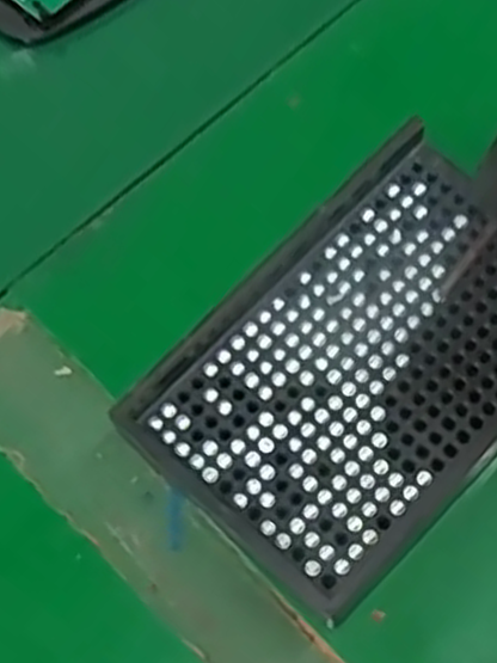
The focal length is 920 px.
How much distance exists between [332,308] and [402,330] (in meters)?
0.023

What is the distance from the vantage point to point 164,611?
10.79 inches

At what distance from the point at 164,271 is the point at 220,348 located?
5.1 cm

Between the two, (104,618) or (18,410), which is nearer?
(104,618)

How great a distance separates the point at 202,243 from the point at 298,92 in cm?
6.3

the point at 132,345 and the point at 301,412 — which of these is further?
the point at 132,345

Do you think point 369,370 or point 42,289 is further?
point 42,289

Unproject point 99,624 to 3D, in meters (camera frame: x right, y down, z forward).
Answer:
(-0.046, 0.089, 0.276)

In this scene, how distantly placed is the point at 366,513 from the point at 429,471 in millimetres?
23

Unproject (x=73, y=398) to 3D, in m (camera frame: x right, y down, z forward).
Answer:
(-0.057, 0.022, 0.308)

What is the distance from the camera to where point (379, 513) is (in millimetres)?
262

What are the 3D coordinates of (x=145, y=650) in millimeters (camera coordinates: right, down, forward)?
(-32, 96, 270)

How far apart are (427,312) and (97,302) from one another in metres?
0.112

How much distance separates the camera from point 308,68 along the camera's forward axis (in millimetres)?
345

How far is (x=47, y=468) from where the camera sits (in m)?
0.298

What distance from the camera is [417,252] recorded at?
0.976 feet

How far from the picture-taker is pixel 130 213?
334 millimetres

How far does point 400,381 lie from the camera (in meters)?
0.280

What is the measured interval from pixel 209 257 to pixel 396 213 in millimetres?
69

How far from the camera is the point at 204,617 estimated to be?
0.890 feet

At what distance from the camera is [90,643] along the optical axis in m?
0.274
